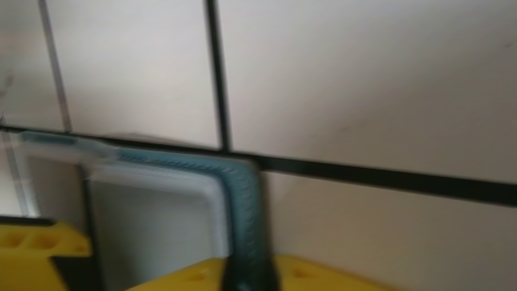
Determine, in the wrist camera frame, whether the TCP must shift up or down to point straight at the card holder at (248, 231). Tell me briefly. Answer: I'd say up.
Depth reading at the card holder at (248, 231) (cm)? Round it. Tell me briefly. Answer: I'd estimate 9 centimetres.
